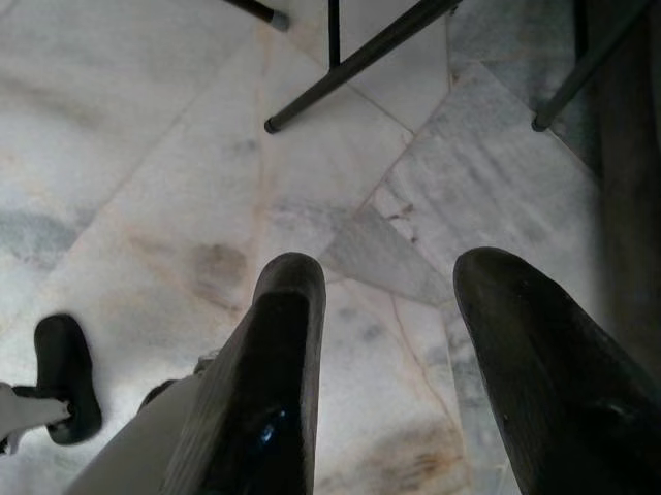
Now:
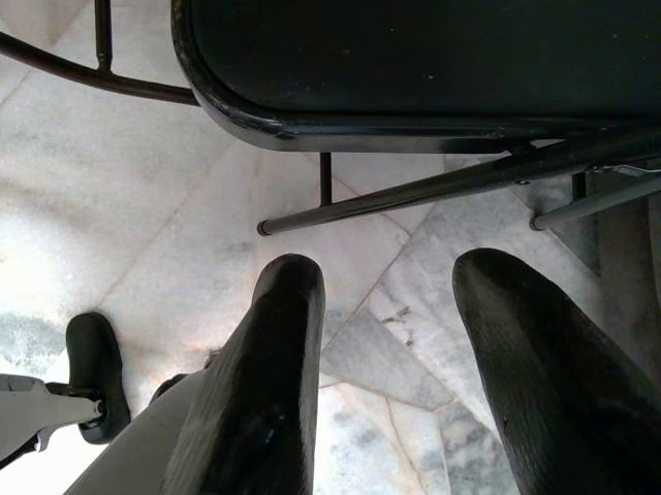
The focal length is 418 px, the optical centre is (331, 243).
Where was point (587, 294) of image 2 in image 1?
[588, 193]
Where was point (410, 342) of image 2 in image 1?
[415, 239]
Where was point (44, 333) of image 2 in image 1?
[53, 230]
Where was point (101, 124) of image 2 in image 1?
[110, 25]
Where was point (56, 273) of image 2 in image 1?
[65, 172]
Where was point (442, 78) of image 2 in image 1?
out of view
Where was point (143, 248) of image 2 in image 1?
[150, 146]
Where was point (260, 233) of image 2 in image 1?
[268, 130]
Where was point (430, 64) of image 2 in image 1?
out of view
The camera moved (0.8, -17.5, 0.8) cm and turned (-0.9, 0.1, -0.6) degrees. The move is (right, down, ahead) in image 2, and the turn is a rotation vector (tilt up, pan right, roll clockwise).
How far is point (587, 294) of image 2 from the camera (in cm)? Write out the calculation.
Match in image 1: (588, 193)
Lens distortion: small
With the camera's turn undone = (588, 193) rotated by (0.9, -0.1, 0.6) degrees = (588, 189)
Parallax in y = 189 − 294 = -105 px
Pixels from centre = 189 − 243 = -54 px
Depth = (focal length × move down − pixels from centre × move ahead) ÷ parallax = (418 × (-17.5) − (-54) × 0.8) ÷ (-105) = (-7315 − (-43.2)) ÷ (-105) = -7271.8 ÷ (-105) = 69.3 cm
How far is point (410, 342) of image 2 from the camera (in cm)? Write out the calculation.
Match in image 1: (415, 239)
Lens distortion: small
With the camera's turn undone = (415, 239) rotated by (0.9, -0.1, 0.6) degrees = (414, 233)
Parallax in y = 233 − 342 = -109 px
Pixels from centre = 233 − 243 = -10 px
Depth = (focal length × move down − pixels from centre × move ahead) ÷ parallax = (418 × (-17.5) − (-10) × 0.8) ÷ (-109) = (-7315 − (-8)) ÷ (-109) = -7307 ÷ (-109) = 67.0 cm
